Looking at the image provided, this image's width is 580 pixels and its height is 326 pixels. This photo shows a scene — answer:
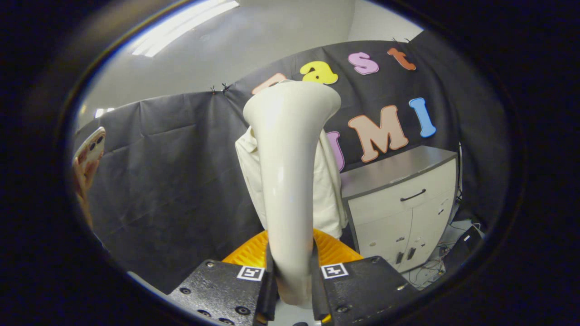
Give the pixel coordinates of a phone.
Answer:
(90, 149)

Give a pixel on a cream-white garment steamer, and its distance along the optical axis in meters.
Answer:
(288, 181), 0.088 meters

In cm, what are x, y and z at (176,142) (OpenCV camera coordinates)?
(-64.3, -16.5, 61.6)

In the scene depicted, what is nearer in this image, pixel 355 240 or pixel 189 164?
pixel 355 240

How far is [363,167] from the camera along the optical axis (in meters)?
0.71

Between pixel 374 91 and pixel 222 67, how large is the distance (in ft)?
4.16

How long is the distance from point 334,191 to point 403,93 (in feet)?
2.87

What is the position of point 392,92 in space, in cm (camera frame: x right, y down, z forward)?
(63.6, -56.8, 66.7)

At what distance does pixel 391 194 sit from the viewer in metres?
0.43

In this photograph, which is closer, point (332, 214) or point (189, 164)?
point (332, 214)

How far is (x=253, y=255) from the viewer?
0.284 ft

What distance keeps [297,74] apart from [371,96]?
1.670ft

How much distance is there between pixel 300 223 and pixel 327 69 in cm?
104.6

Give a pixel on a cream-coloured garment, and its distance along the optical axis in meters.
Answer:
(327, 190), 0.538 meters

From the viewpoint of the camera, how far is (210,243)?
23.58 inches

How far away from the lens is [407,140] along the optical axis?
725 mm

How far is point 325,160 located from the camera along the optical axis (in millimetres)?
536

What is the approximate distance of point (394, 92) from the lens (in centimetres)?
66.4

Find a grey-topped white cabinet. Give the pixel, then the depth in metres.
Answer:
[403,203], 0.418 metres

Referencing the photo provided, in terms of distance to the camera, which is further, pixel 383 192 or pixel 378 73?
pixel 378 73

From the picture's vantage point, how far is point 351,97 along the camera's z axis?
759 mm
